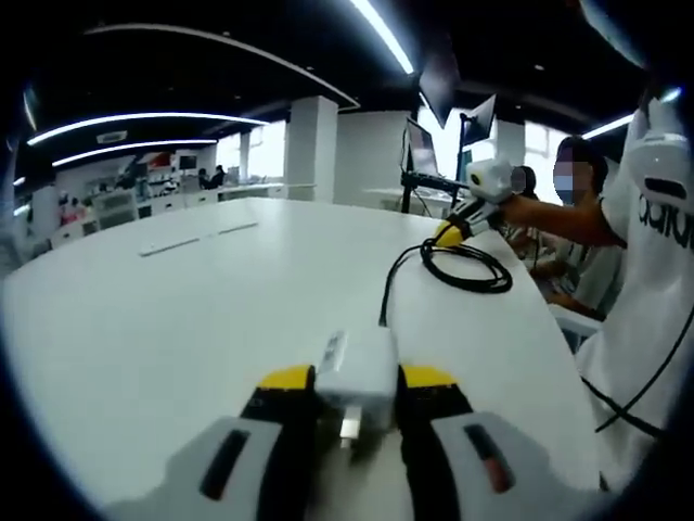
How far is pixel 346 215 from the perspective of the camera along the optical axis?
0.678 m

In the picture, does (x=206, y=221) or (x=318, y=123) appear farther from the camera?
(x=318, y=123)

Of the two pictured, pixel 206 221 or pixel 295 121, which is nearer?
pixel 206 221

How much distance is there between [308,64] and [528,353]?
13.556ft

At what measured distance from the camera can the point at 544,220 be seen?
11.34 inches

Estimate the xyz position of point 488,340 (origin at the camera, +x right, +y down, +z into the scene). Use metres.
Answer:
(0.114, 0.068, 0.158)

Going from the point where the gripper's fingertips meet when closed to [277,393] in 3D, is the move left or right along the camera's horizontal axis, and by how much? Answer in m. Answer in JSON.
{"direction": "left", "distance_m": 0.027}

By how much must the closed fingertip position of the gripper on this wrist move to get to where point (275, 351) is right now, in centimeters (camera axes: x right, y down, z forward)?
(-5.0, 1.3, 1.9)

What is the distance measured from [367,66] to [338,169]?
269.5 cm

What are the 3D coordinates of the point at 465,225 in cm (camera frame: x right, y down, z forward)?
(19.1, -5.7, 34.8)

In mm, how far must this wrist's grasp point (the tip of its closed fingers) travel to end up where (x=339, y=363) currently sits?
35

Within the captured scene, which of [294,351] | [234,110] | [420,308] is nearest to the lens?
[294,351]

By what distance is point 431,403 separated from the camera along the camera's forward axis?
0.067m

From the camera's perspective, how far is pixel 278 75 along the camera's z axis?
9.363 feet

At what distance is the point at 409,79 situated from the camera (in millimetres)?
3087

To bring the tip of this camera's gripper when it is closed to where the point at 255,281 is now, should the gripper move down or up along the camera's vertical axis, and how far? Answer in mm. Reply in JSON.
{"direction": "up", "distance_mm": 25}

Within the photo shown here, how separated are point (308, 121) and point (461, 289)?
192.89 inches

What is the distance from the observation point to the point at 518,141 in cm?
326.0

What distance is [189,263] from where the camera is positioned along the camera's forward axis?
0.269 m

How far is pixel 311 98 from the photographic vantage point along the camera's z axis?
3.886 meters

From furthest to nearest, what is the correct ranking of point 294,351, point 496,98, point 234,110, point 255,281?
point 234,110 → point 496,98 → point 255,281 → point 294,351

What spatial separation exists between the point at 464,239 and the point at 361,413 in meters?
0.343

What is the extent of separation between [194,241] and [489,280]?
1.634 ft

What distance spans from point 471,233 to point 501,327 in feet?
0.683

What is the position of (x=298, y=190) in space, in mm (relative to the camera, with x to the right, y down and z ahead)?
(-1006, -1293, 4091)

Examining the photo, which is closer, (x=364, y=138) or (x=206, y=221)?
(x=206, y=221)

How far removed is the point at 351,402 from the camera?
0.077m
